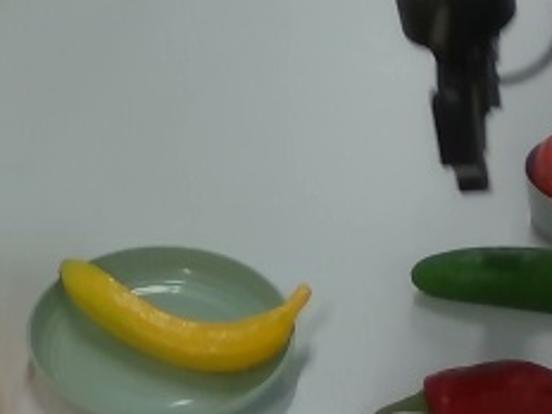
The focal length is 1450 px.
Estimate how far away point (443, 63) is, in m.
0.958
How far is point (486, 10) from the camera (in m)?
0.931
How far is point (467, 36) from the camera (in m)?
0.940
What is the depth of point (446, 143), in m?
0.960
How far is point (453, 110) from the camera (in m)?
0.944
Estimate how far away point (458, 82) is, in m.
0.953
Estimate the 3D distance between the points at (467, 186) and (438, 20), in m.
0.130
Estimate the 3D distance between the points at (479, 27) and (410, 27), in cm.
4.5
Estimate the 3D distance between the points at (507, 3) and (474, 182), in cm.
12.8
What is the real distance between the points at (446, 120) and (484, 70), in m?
0.053
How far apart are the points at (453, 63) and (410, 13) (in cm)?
4.4
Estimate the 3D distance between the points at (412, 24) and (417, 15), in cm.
1.2
